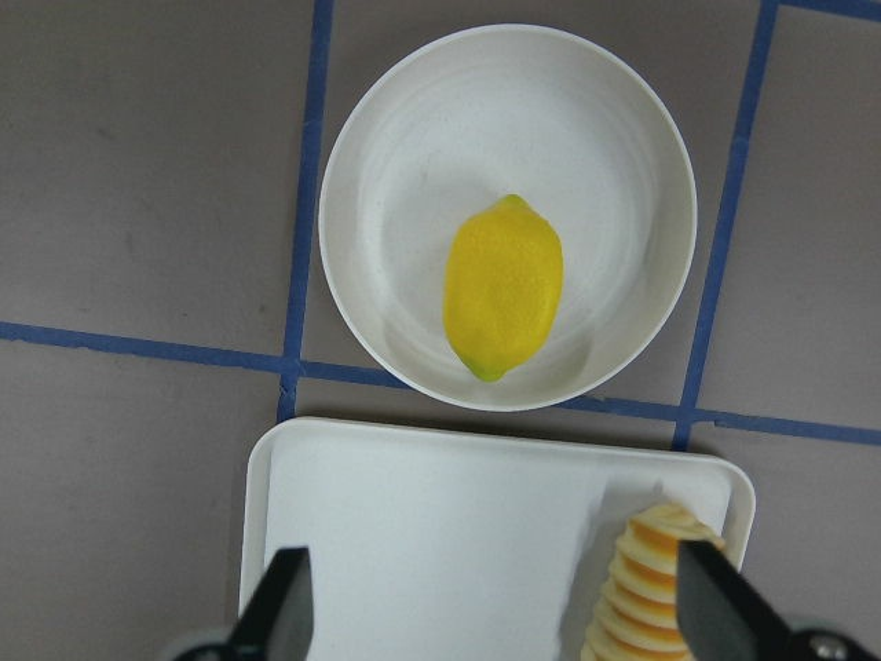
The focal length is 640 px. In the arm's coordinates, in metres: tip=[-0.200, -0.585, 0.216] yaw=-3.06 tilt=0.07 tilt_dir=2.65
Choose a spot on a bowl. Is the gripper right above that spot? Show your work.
Bowl: at (497, 110)
Spot straight below the gripper: (446, 384)
Offset right in the image ≈ 0.032 m
Offset up in the image ≈ 0.146 m
Image right, in the arm's axes = (cos(yaw), sin(yaw)) = (cos(-3.06), sin(-3.06)) = (-0.997, -0.082)
Image up, in the arm's axes = (-sin(yaw), cos(yaw)) = (0.082, -0.997)
Move = offset right × image right + offset up × image up = 0.032 × (-0.997, -0.082) + 0.146 × (0.082, -0.997) = (-0.020, -0.148) m
Goal = tip + move = (-0.200, -0.585) + (-0.020, -0.148) = (-0.220, -0.733) m
Length of the move = √((-0.020)² + (-0.148)²) = 0.149 m
Lined up (within 0.02 m)? 0.149 ≥ 0.02, so no
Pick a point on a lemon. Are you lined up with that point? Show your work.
Lemon: at (503, 285)
Spot straight below the gripper: (446, 384)
Offset right in the image ≈ 0.027 m
Offset up in the image ≈ 0.056 m
Image right, in the arm's axes = (cos(yaw), sin(yaw)) = (cos(-3.06), sin(-3.06)) = (-0.997, -0.082)
Image up, in the arm's axes = (-sin(yaw), cos(yaw)) = (0.082, -0.997)
Move = offset right × image right + offset up × image up = 0.027 × (-0.997, -0.082) + 0.056 × (0.082, -0.997) = (-0.022, -0.058) m
Goal = tip + move = (-0.200, -0.585) + (-0.022, -0.058) = (-0.222, -0.643) m
Length of the move = √((-0.022)² + (-0.058)²) = 0.062 m
Lined up (within 0.02 m)? 0.062 ≥ 0.02, so no
